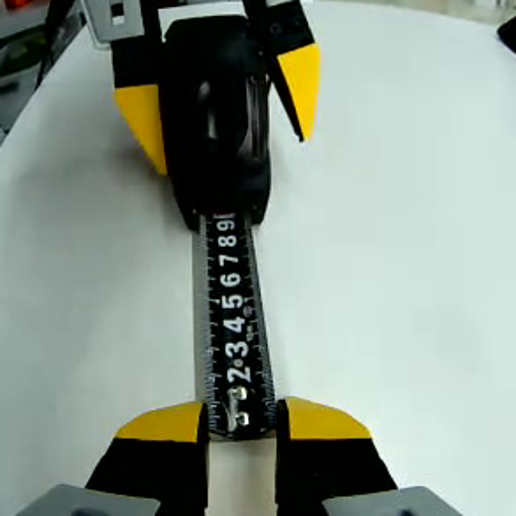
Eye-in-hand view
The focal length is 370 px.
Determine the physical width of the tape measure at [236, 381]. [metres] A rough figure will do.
0.02 metres

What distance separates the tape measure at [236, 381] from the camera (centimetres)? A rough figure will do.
12 centimetres

